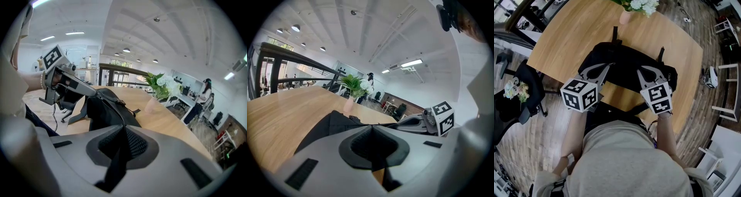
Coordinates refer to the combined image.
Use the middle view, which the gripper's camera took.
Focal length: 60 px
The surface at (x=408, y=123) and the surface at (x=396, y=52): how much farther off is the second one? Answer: ~7.8 feet
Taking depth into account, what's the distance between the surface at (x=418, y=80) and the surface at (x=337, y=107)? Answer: ~12.9 feet
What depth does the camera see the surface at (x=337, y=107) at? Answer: ~1.4 feet
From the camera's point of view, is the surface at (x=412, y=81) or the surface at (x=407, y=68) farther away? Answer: the surface at (x=412, y=81)
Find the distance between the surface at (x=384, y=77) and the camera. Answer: ~19.2 feet
